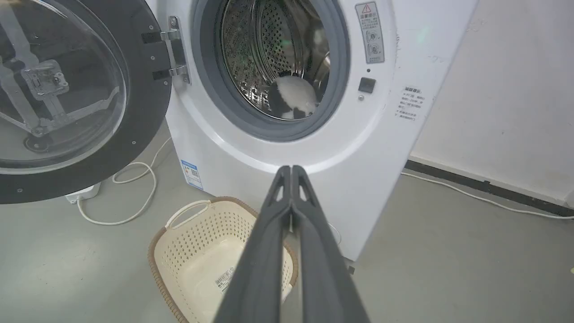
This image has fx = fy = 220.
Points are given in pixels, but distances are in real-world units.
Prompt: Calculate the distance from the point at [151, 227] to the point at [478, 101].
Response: 113.6 centimeters

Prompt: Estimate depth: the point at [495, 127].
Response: 72.2 centimeters

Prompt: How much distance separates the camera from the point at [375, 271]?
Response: 59.7 centimeters

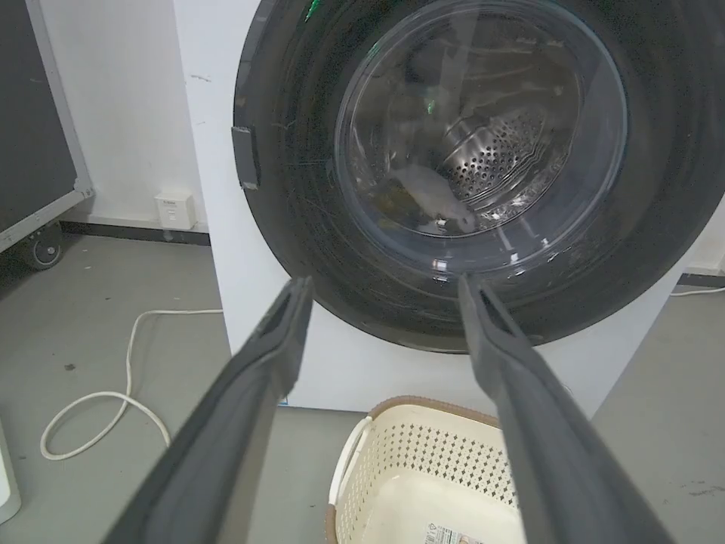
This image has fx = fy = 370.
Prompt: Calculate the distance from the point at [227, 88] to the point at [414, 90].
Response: 19.3 centimeters

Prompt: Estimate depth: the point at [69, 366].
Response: 75.7 centimeters

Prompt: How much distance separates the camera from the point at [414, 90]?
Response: 38.9 centimeters

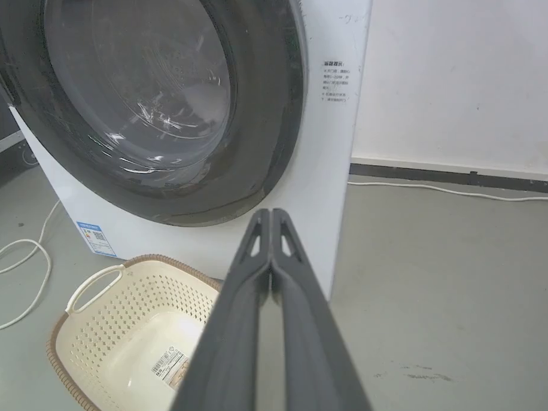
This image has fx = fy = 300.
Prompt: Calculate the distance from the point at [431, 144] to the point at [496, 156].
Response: 18.8 centimeters

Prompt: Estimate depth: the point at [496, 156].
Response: 87.8 centimeters

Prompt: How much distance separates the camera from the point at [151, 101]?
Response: 46.9 centimeters

